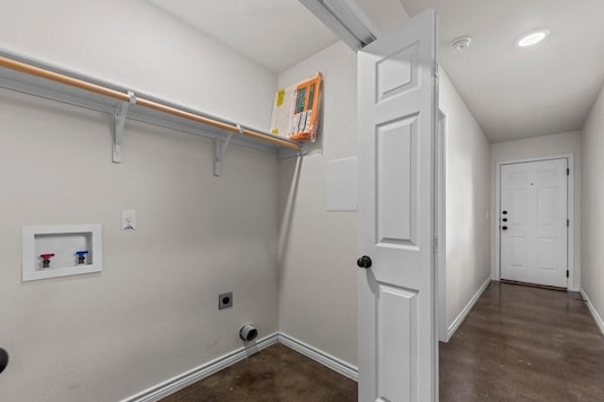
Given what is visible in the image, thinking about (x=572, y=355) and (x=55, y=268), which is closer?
(x=55, y=268)

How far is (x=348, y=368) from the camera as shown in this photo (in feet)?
6.21

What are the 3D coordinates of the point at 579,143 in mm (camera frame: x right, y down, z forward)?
(4147, -834, 4314)

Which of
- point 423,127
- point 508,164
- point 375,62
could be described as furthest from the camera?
point 508,164

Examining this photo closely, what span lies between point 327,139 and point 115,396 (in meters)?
2.12

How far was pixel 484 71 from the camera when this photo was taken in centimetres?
267

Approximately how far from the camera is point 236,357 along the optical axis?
201 centimetres

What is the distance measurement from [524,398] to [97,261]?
2.70 metres

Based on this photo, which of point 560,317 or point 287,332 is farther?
point 560,317

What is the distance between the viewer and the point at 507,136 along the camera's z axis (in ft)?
15.2

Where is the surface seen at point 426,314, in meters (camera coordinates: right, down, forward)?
(0.54, 0.50, 1.19)

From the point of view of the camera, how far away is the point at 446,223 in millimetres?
2438

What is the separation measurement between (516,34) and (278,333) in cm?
301

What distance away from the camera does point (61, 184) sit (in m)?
1.32

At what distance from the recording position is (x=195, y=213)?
1875 millimetres

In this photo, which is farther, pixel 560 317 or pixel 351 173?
pixel 560 317

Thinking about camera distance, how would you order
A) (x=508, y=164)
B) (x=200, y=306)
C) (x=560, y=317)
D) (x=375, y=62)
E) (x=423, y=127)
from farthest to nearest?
(x=508, y=164) → (x=560, y=317) → (x=200, y=306) → (x=375, y=62) → (x=423, y=127)

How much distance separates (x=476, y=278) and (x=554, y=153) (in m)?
2.49

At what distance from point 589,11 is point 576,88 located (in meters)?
1.44

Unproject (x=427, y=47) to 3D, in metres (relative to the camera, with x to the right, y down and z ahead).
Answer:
(0.54, -0.66, 1.25)

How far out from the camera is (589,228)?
11.4ft

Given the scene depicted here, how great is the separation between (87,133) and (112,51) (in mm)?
513

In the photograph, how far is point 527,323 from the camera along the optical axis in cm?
293
